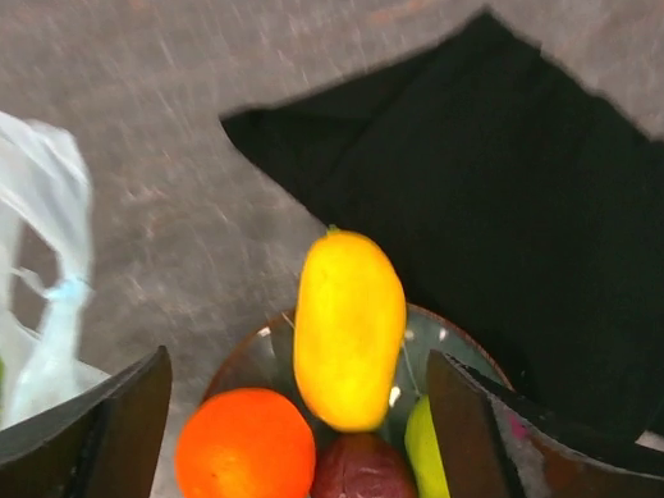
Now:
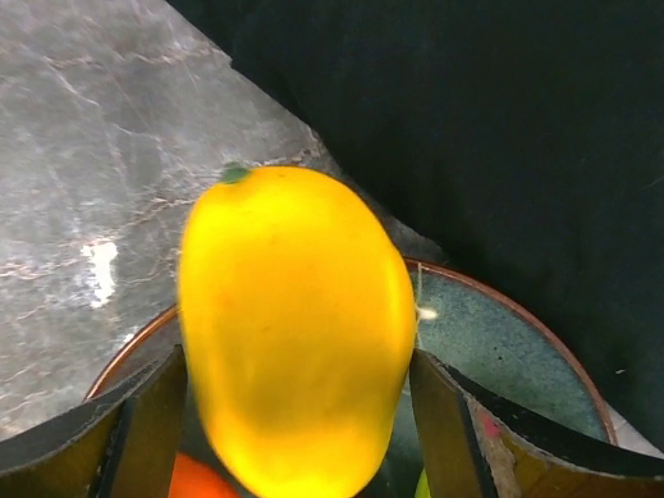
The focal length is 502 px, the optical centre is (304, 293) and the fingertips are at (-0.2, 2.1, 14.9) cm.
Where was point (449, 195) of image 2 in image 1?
[416, 269]
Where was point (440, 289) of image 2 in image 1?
[416, 319]
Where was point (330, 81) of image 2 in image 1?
[356, 215]
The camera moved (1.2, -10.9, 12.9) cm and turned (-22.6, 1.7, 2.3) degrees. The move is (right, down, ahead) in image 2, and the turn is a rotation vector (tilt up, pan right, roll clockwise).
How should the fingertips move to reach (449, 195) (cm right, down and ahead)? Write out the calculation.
Same point in image 1: (416, 269)
Lens distortion: small
Without the rotation = (416, 269) rotated by (22.6, -1.7, -2.3) degrees = (406, 51)
Disparity in y = 51 − 195 = -144 px
Pixels from centre = 51 − 293 = -242 px
Depth = (focal length × move down − pixels from centre × move ahead) / disparity = (502 × (-10.9) − (-242) × 12.9) / (-144) = (-5471.8 − (-3121.8)) / (-144) = -2350 / (-144) = 16.3 cm
Right of the camera = (x − centre x) × depth / focal length = (449 − 304) × 16.3 / 502 = 4.7 cm
Down from the camera = (y − centre y) × depth / focal length = (195 − 293) × 16.3 / 502 = -3.2 cm
Offset = (right, down, depth) − fingertips = (4.7, -3.2, 16.3) − (-0.2, 2.1, 14.9) = (4.9, -5.3, 1.4) cm
Would the fingertips close on that exact spot? no
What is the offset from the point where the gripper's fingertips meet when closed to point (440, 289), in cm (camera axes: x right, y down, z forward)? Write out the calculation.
Same point in image 1: (416, 319)
Lens distortion: small
Without the rotation = (416, 319) rotated by (22.6, -1.7, -2.3) degrees = (404, 110)
Disparity in y = 110 − 289 = -179 px
Pixels from centre = 110 − 293 = -183 px
Depth = (focal length × move down − pixels from centre × move ahead) / disparity = (502 × (-10.9) − (-183) × 12.9) / (-179) = (-5471.8 − (-2360.7)) / (-179) = -3111.1 / (-179) = 17.4 cm
Right of the camera = (x − centre x) × depth / focal length = (440 − 304) × 17.4 / 502 = 4.7 cm
Down from the camera = (y − centre y) × depth / focal length = (289 − 293) × 17.4 / 502 = -0.1 cm
Offset = (right, down, depth) − fingertips = (4.7, -0.1, 17.4) − (-0.2, 2.1, 14.9) = (4.9, -2.2, 2.5) cm
Would the fingertips close on that exact spot? no
